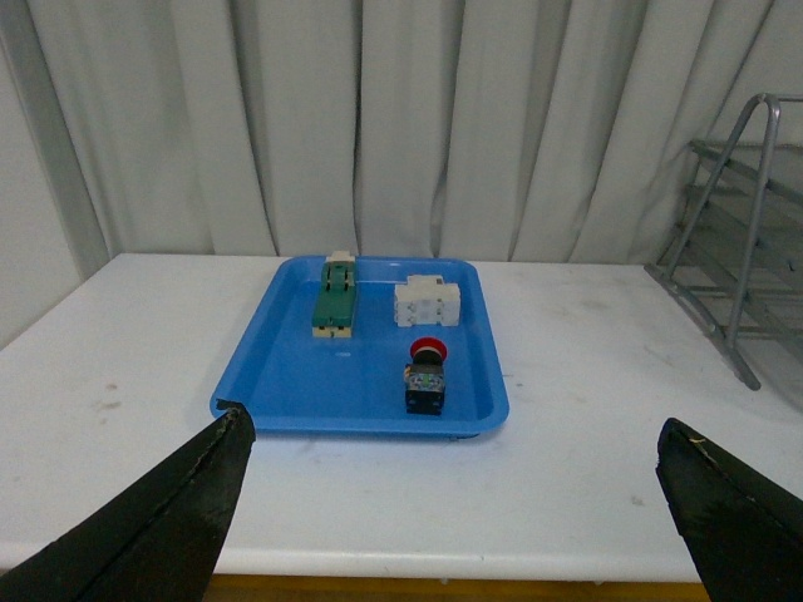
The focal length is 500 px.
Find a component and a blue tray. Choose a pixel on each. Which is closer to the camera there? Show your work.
Component: at (424, 300), depth ≈ 58.2 cm
Blue tray: at (299, 383), depth ≈ 50.8 cm
Compare the depths: 50.8 < 58.2
Closer: blue tray
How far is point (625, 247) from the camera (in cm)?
72.5
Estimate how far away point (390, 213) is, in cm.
70.7
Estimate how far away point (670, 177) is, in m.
0.664
